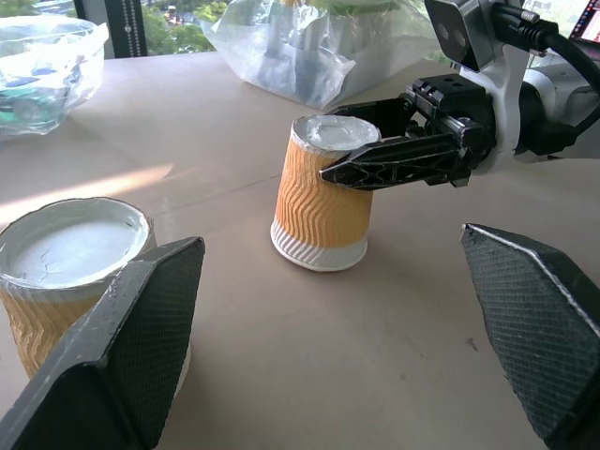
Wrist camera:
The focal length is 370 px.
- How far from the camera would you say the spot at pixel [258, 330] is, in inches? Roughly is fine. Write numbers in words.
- Eight inches
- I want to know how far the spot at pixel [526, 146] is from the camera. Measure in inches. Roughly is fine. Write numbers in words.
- Nine inches
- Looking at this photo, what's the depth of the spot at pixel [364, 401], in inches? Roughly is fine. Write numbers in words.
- Seven inches
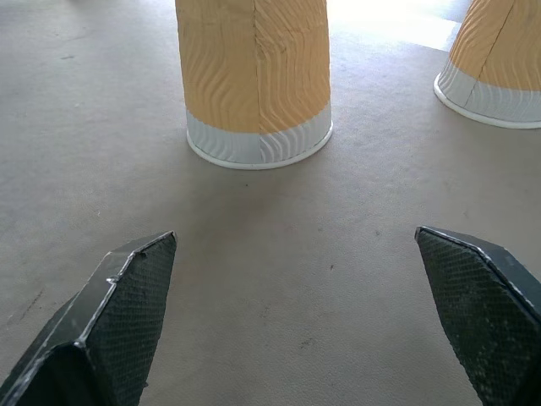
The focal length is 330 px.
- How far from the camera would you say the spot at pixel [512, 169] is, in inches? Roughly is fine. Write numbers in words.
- Six inches
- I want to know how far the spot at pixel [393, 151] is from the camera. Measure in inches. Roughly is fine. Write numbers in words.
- Seven inches
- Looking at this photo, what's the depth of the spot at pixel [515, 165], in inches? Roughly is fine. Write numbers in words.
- Six inches
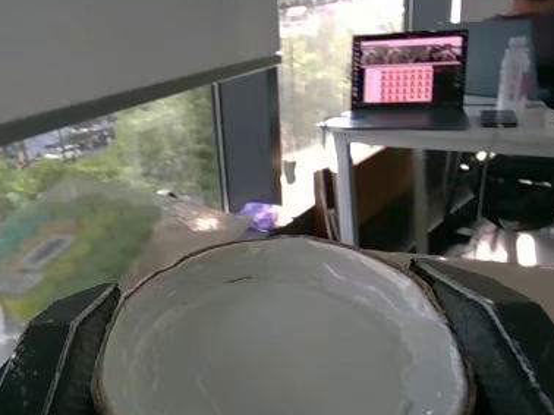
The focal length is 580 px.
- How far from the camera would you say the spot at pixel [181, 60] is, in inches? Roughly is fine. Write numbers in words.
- Forty-two inches
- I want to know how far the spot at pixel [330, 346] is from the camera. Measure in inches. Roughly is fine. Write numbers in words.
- Three inches
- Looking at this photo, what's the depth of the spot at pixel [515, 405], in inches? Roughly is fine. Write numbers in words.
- Three inches
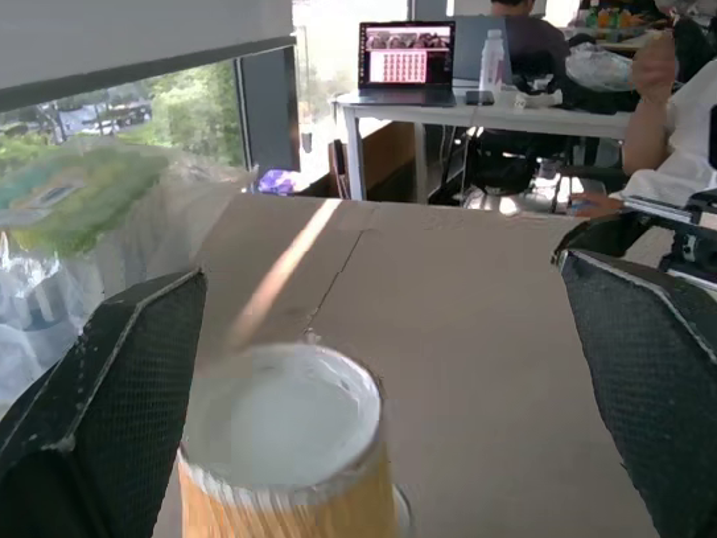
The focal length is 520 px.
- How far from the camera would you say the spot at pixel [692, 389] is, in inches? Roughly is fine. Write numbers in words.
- Three inches
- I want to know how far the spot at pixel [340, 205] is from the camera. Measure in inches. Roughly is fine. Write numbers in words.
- Twenty-six inches
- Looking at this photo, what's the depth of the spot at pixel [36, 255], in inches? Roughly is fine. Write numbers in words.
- Twelve inches
